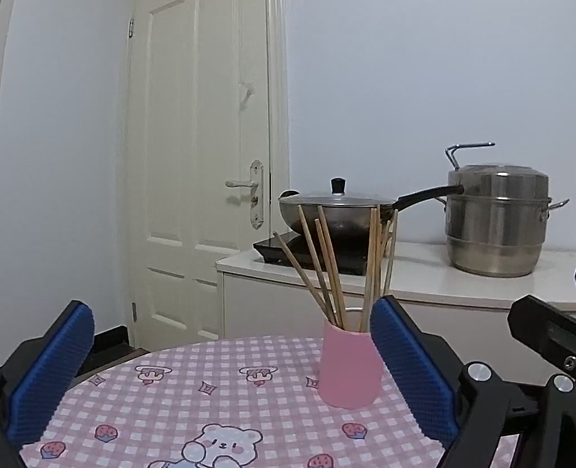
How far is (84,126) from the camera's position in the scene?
1.430m

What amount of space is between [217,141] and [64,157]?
75.5cm

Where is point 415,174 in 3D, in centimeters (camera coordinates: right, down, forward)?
(41.0, -18.0, 104.5)

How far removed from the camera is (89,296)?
61.38 inches

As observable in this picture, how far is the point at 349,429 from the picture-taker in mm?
349

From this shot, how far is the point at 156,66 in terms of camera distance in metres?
1.433

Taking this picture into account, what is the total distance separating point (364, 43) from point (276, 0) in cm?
40.0

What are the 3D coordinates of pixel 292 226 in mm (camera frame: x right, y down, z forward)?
(11, -20, 878)

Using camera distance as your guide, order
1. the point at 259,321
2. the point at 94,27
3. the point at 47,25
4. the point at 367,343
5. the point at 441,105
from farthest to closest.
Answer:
the point at 94,27, the point at 47,25, the point at 441,105, the point at 259,321, the point at 367,343

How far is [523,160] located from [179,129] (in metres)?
1.347

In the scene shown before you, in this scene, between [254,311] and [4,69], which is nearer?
[254,311]

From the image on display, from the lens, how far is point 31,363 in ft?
0.221

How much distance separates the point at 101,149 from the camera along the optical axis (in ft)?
5.057

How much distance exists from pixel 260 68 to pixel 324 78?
0.864 feet

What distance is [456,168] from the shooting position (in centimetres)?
77.9

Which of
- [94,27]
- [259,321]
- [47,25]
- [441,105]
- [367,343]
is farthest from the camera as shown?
[94,27]

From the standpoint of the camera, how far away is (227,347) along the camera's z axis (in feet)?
1.777

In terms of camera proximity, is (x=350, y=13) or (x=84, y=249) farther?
(x=84, y=249)

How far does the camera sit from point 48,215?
1.319m

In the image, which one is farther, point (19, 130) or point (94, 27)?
point (94, 27)

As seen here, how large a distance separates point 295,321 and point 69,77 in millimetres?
1512

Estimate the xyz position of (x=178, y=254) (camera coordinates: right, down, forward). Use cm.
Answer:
(-49.0, 9.9, 152.5)

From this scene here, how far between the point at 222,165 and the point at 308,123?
39.8cm
